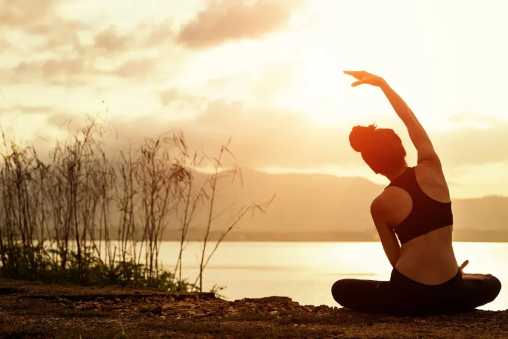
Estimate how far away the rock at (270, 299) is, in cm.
471.1
